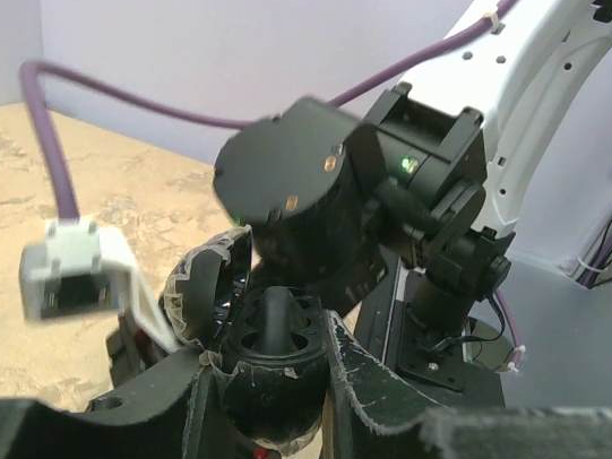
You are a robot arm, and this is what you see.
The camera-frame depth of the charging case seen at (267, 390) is 0.09 m.
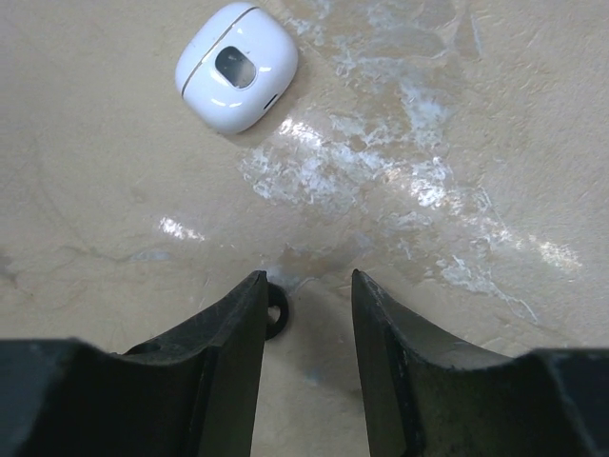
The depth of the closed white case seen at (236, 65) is 0.16 m.
